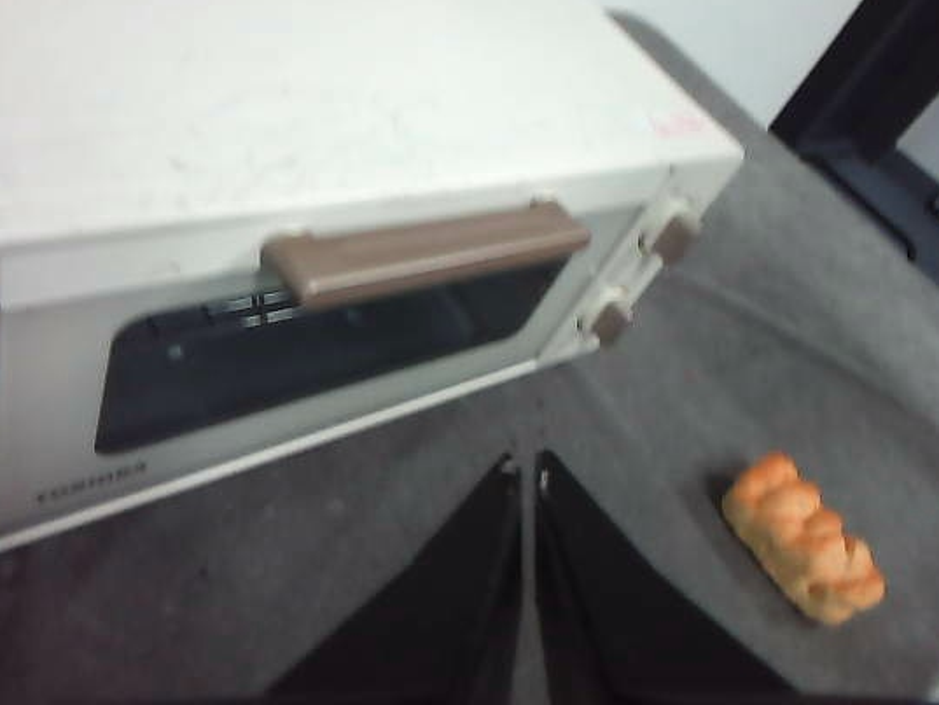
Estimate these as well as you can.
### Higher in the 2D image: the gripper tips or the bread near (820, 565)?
the gripper tips

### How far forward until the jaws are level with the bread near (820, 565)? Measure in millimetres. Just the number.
282

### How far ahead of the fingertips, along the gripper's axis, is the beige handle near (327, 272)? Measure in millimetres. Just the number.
139

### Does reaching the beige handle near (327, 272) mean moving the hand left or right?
left

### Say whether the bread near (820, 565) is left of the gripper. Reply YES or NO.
NO

